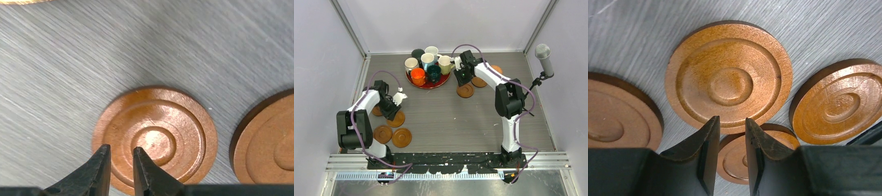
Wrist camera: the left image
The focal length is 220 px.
| left or right the coaster near 156,139 | Right. |
| viewer distance to the coaster near 156,139 | 19.5 centimetres. |
